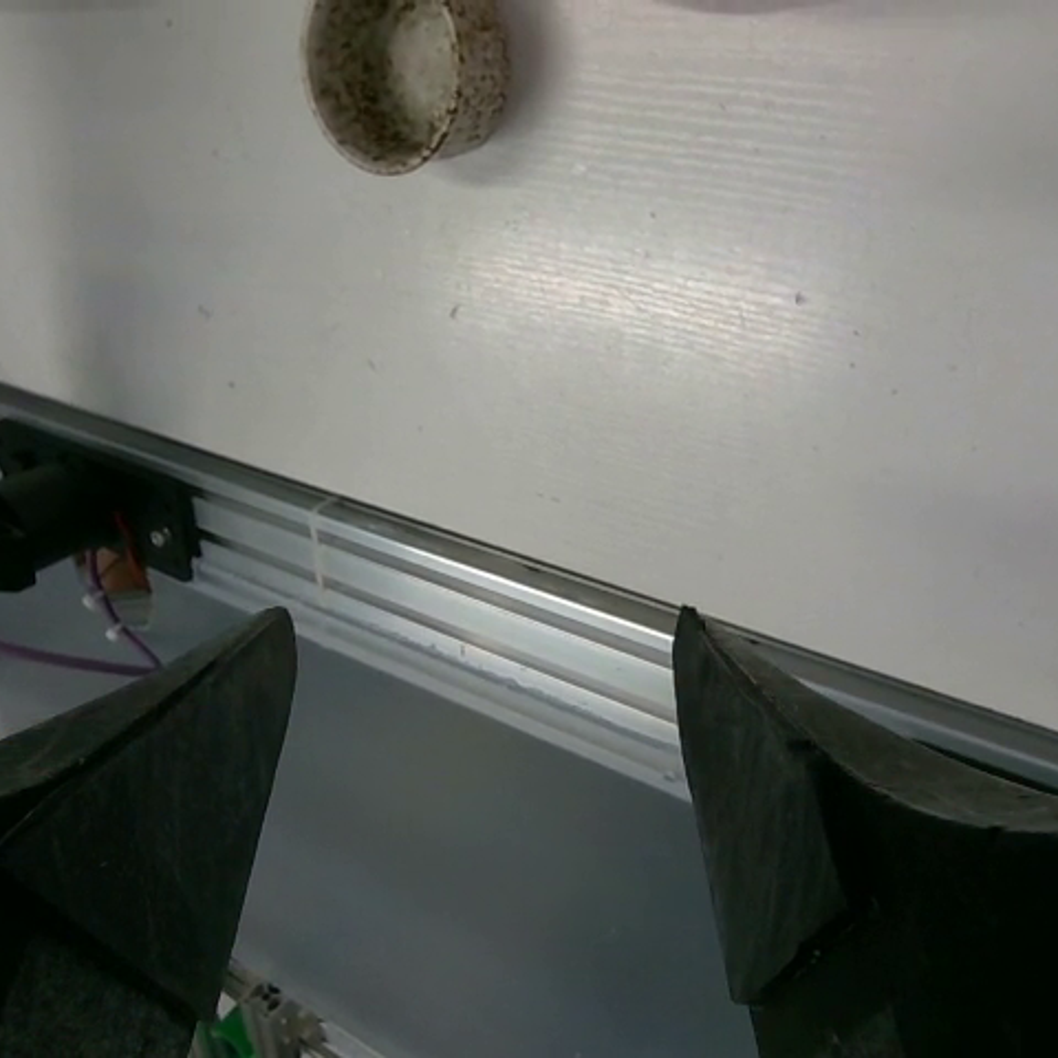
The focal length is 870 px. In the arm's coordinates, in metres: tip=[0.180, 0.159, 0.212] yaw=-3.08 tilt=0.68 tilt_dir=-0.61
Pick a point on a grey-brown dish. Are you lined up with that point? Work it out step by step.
Grey-brown dish: at (408, 76)
Going straight down, the gripper lands at: (816, 353)
Error right in the picture ≈ -0.167 m
Error up in the picture ≈ 0.087 m
Picture right, in the arm's axes = (cos(yaw), sin(yaw)) = (cos(-3.08), sin(-3.08)) = (-0.998, -0.062)
Picture up, in the arm's axes = (-sin(yaw), cos(yaw)) = (0.062, -0.998)
Move = error right × picture right + error up × picture up = -0.167 × (-0.998, -0.062) + 0.087 × (0.062, -0.998) = (0.172, -0.076) m
Target = tip + move = (0.180, 0.159) + (0.172, -0.076) = (0.352, 0.083) m
Distance to move = √(0.172² + (-0.076)²) = 0.188 m
Lined up (within 0.02 m)? 0.188 ≥ 0.02, so no
